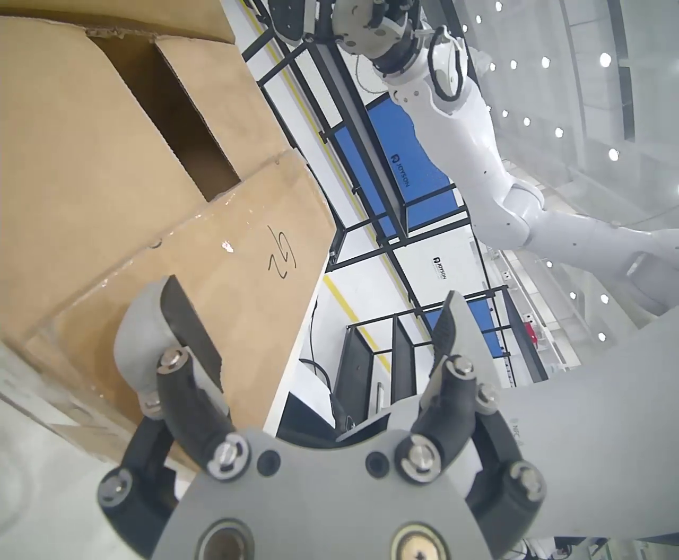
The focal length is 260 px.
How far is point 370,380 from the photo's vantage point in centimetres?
187.0

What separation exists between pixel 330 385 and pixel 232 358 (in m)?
1.488

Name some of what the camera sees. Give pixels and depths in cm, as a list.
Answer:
- box [106,159]: 10.6 cm

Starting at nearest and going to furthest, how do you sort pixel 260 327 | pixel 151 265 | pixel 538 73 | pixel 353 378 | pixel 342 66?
pixel 151 265 < pixel 260 327 < pixel 342 66 < pixel 353 378 < pixel 538 73

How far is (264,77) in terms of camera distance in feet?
3.295

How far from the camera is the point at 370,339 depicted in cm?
218.8

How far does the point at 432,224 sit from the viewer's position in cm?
302.8

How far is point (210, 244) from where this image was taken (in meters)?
0.150

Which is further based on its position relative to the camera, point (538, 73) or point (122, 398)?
point (538, 73)

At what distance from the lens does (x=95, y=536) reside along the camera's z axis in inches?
6.82

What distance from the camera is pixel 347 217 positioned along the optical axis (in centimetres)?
274.5

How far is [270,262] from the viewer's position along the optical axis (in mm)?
204

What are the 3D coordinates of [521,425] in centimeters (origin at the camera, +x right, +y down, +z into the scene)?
(28.0, 20.0, 34.3)

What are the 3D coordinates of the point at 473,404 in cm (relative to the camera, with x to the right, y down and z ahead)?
(4.3, 3.5, 7.2)

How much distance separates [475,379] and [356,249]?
2.587 metres

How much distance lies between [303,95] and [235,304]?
3102mm

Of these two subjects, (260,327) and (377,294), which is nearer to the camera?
(260,327)

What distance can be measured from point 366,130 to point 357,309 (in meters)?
1.452
